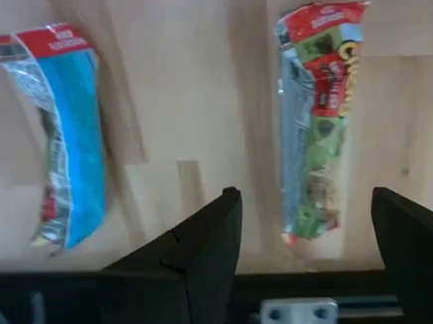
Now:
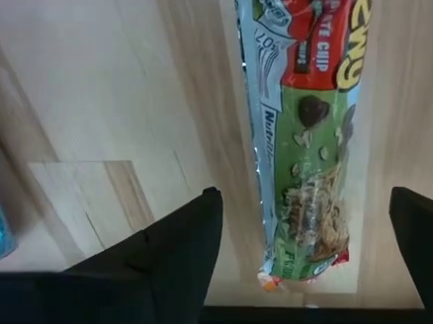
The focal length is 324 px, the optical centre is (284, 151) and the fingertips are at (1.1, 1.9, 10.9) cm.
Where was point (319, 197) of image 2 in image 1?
[327, 177]
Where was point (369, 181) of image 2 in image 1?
[352, 170]
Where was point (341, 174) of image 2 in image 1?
[339, 164]
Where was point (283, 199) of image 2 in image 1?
[305, 177]
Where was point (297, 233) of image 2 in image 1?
[313, 200]
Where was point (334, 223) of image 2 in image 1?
[332, 199]
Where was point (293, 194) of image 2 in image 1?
[312, 174]
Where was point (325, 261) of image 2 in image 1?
[325, 224]
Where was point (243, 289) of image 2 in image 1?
[263, 259]
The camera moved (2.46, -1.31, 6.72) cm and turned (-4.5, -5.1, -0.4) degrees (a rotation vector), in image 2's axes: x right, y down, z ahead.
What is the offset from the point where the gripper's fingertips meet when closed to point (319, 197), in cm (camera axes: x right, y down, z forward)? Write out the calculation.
In image 1: (327, 177)
Lens distortion: small
With the camera's turn undone = (327, 177) rotated by (4.5, 5.1, 0.4) degrees = (357, 152)
Parallax in y = 152 - 197 = -45 px
Pixels from centre = 152 - 151 = 1 px
Depth = (focal length * move down - pixels from centre * move ahead) / parallax = (324 * (-1.31) - 1 * 6.72) / (-45) = (-424.44 - 6.72) / (-45) = -431.16 / (-45) = 9.6 cm
Right of the camera = (x - centre x) * depth / focal length = (319 - 284) * 9.6 / 324 = 1.0 cm
Down from the camera = (y - centre y) * depth / focal length = (197 - 151) * 9.6 / 324 = 1.4 cm
Offset = (right, down, depth) - fingertips = (1.0, 1.4, 9.6) - (1.1, 1.9, 10.9) = (-0.1, -0.5, -1.3) cm
Between the fingers? yes
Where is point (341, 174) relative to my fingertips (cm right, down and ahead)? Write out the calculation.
In image 1: (339, 164)
Lens distortion: small
With the camera's turn undone = (339, 164) rotated by (4.5, 5.1, 0.4) degrees = (369, 139)
Parallax in y = 139 - 174 = -35 px
Pixels from centre = 139 - 151 = -12 px
Depth = (focal length * move down - pixels from centre * move ahead) / parallax = (324 * (-1.31) - (-12) * 6.72) / (-35) = (-424.44 - (-80.64)) / (-35) = -343.8 / (-35) = 9.8 cm
Right of the camera = (x - centre x) * depth / focal length = (341 - 284) * 9.8 / 324 = 1.7 cm
Down from the camera = (y - centre y) * depth / focal length = (174 - 151) * 9.8 / 324 = 0.7 cm
Offset = (right, down, depth) - fingertips = (1.7, 0.7, 9.8) - (1.1, 1.9, 10.9) = (0.6, -1.2, -1.1) cm
Between the fingers? maybe
